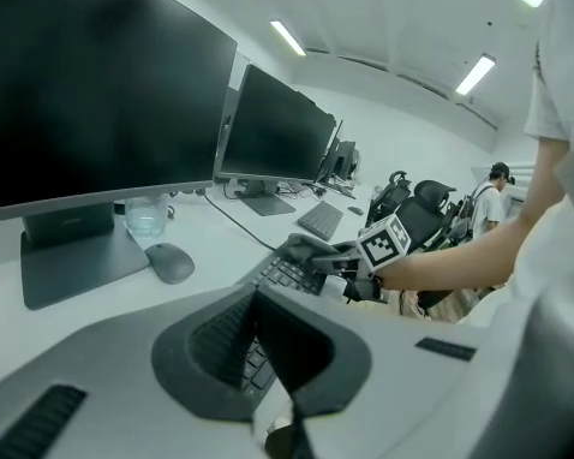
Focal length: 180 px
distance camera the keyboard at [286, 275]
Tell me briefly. The keyboard at [286, 275] has a depth from the camera of 38.1 cm.
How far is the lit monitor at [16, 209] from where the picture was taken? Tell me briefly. I can't tell, because I don't see any lit monitor.
